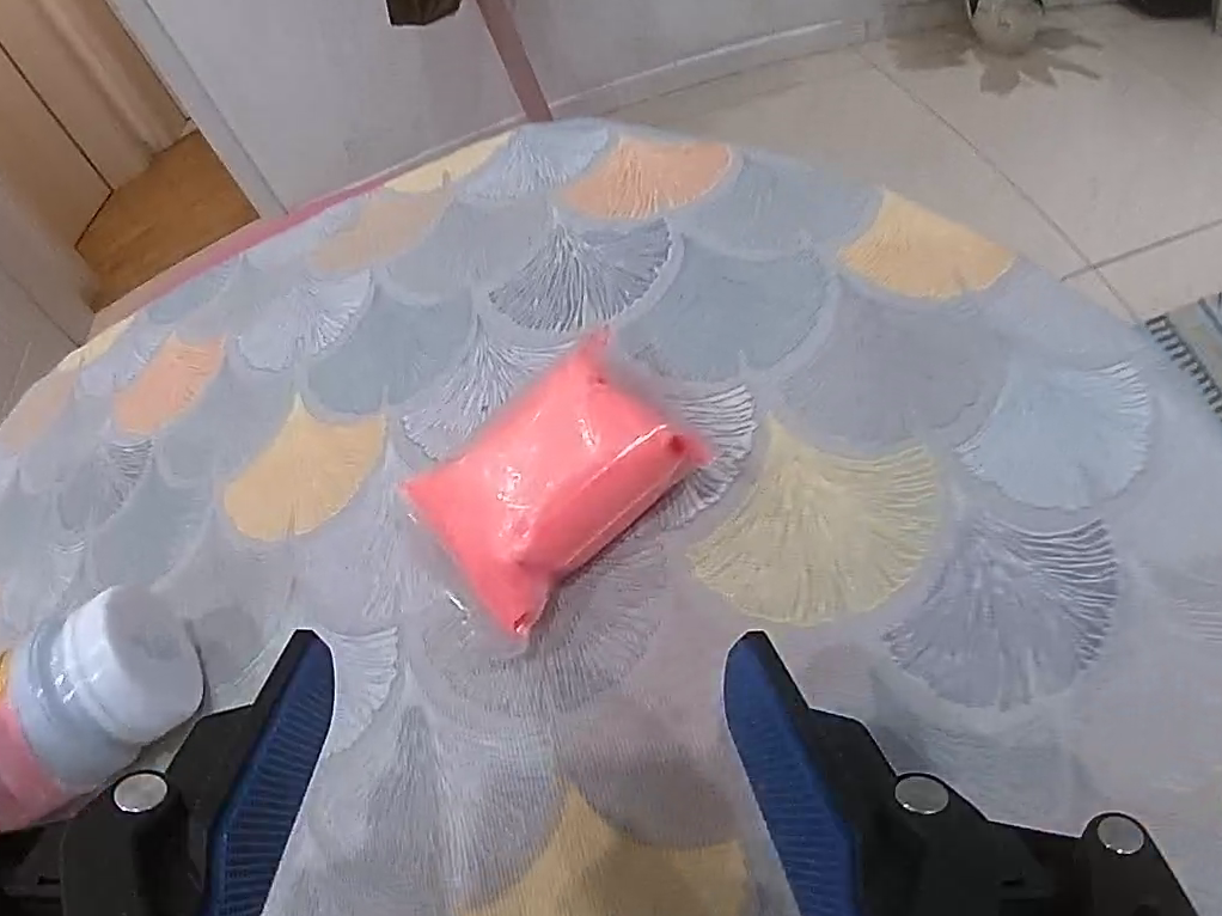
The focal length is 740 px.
If you stood where the camera is, facing the same way, which way, right or left, would you turn your head to look straight at the fan-patterned cloth at (837, 529)? Answer: right
A crop window starts centred on the image; to move it farther from the fan-patterned cloth at (837, 529), should it slide right or left? Answer: left
